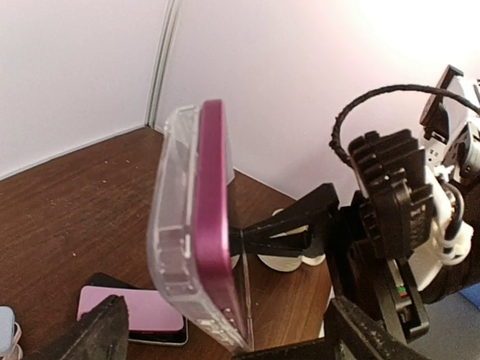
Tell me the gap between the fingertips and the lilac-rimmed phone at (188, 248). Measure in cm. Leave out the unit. 5.0
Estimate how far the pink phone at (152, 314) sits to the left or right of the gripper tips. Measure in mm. left: 102
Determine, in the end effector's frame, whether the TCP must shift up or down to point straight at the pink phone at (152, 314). down
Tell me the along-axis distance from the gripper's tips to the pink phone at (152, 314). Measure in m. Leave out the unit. 0.164
